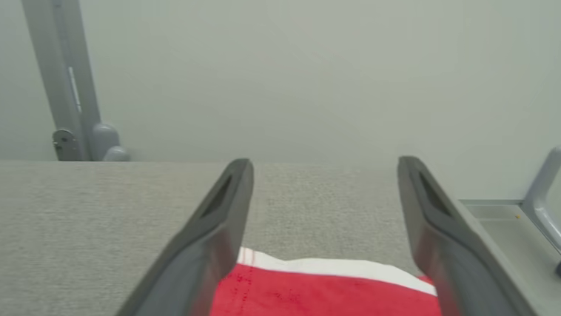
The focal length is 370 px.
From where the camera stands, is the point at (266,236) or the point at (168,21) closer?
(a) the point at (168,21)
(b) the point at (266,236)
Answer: b
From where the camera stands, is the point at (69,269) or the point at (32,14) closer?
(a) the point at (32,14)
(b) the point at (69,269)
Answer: b
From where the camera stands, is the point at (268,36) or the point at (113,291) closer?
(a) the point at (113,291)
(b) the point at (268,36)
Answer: a
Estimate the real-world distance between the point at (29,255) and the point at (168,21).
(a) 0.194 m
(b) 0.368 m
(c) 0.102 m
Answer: b
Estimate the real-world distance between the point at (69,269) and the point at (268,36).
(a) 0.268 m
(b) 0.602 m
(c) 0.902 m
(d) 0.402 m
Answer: d
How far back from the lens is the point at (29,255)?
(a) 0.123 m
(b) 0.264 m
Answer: b
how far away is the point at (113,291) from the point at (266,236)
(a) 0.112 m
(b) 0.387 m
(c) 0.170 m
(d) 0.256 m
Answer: a
